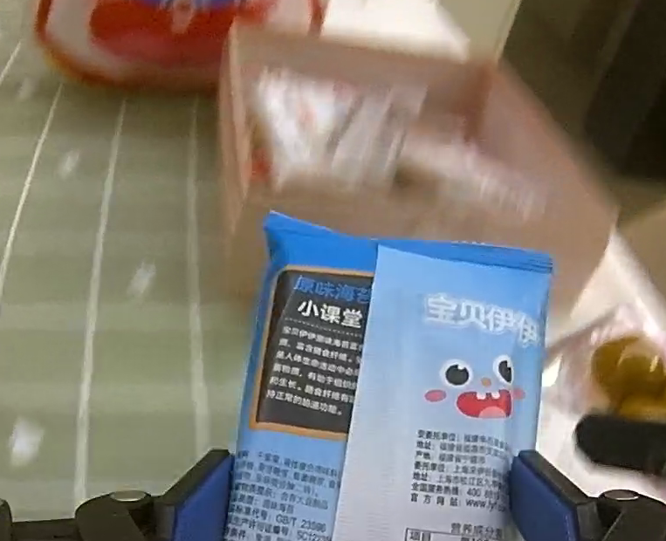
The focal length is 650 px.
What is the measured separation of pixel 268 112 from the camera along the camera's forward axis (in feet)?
1.209

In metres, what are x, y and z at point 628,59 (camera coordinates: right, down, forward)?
(1.053, -0.774, 2.100)

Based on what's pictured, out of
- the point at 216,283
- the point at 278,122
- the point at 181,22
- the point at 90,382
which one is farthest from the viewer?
the point at 181,22

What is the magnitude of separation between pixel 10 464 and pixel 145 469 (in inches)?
2.21

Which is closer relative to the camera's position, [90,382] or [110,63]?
[90,382]

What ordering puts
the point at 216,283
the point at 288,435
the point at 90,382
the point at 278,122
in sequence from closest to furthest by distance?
1. the point at 288,435
2. the point at 90,382
3. the point at 216,283
4. the point at 278,122

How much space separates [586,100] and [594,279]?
8.083 feet

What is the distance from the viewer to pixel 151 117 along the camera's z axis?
0.428 metres

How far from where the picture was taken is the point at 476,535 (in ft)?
0.444

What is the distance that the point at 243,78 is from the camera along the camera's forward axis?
0.386 meters

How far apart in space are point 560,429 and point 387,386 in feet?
0.592

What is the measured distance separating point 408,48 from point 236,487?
0.375m

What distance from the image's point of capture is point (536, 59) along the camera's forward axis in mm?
2793

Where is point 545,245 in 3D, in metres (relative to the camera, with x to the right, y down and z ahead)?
(0.109, -0.014, 0.325)

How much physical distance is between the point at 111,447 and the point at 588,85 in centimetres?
288.2

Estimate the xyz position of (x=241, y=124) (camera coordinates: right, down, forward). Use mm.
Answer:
(-45, -72, 313)

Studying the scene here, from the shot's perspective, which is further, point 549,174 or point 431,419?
point 549,174

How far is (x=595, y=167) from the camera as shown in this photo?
219.5 cm

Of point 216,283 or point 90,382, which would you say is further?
point 216,283

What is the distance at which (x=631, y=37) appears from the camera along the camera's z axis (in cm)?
208.4

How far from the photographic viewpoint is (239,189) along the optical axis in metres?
0.286

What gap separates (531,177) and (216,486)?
33.7cm

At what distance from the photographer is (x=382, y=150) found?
351 mm
